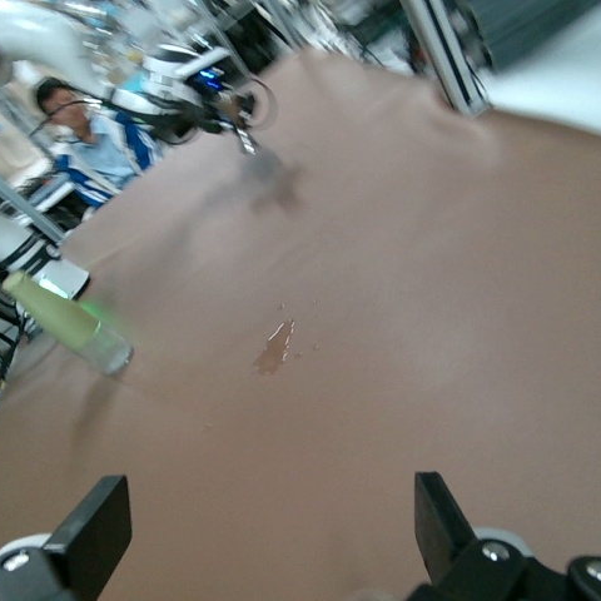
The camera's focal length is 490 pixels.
Query: To place the spill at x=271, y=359 at the bottle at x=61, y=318, which direction across the image would it travel, left or right? Answer in JSON.
Result: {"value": "left"}
Query: Is the bottle narrower than a width of 4 cm? Answer in JSON.
Result: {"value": false}
